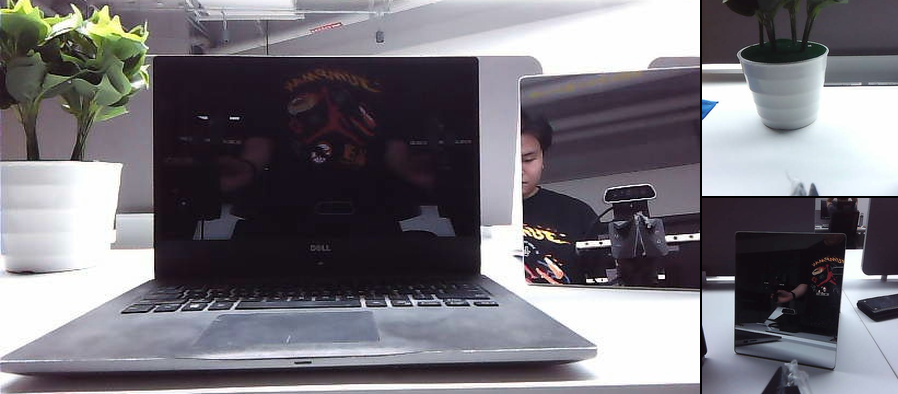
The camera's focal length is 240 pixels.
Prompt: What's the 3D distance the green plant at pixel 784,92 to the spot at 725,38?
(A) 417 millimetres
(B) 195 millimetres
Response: A

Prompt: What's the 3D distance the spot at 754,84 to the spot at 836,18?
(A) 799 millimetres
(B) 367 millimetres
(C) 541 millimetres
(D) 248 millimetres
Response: B

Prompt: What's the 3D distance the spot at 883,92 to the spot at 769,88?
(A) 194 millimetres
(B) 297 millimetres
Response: B

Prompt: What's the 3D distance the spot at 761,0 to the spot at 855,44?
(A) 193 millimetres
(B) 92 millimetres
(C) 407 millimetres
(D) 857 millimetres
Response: C

